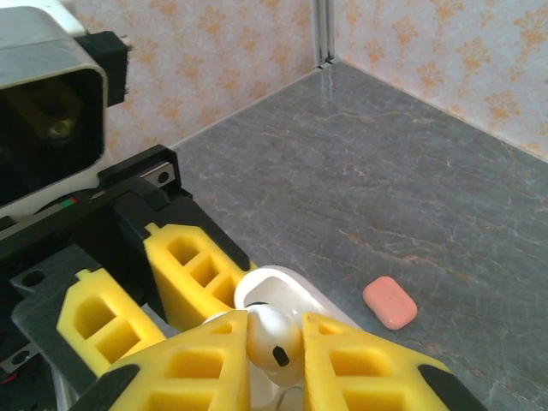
<question>Which one is deeper in the image, the spot at 431,228 or the spot at 242,188? Reply in plain English.</question>
<answer>Probably the spot at 242,188.</answer>
<question>Which one is deeper in the image, the spot at 301,111 or the spot at 26,15? Reply in plain English.</question>
<answer>Probably the spot at 301,111.</answer>
<question>Which one is deeper in the image, the spot at 245,342 or the spot at 284,65? Reply in plain English.</question>
<answer>Probably the spot at 284,65.</answer>
<question>the depth at the spot at 179,187? Reply in plain English.</question>
<answer>I'd say 16.3 cm.</answer>
<question>Determine the distance from the spot at 179,187 to the spot at 284,65. Reply in plain English.</question>
<answer>roughly 71.9 cm</answer>
<question>Could you work out the distance between the spot at 301,111 and the spot at 242,188? Reply in plain English.</question>
<answer>It's about 22.3 cm.</answer>
<question>Give an estimate of the distance between the spot at 245,342 and the spot at 431,228. Reply in plain English.</question>
<answer>It's about 44.3 cm.</answer>
